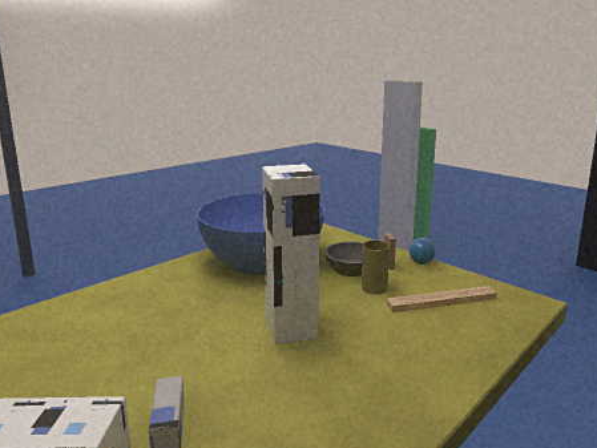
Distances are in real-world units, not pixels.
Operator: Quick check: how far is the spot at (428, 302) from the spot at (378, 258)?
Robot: about 89 mm
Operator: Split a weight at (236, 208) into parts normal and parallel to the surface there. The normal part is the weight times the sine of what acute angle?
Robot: about 12°
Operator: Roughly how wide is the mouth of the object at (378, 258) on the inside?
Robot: about 36 mm
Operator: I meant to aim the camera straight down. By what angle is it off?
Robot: about 70°
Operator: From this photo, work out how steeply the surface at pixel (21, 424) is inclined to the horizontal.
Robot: about 0°
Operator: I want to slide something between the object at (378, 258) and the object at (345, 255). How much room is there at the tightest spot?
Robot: about 12 mm
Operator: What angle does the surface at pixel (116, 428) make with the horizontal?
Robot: about 89°
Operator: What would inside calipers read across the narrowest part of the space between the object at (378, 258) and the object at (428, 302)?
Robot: about 30 mm
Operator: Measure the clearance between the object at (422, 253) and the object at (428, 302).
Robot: about 94 mm
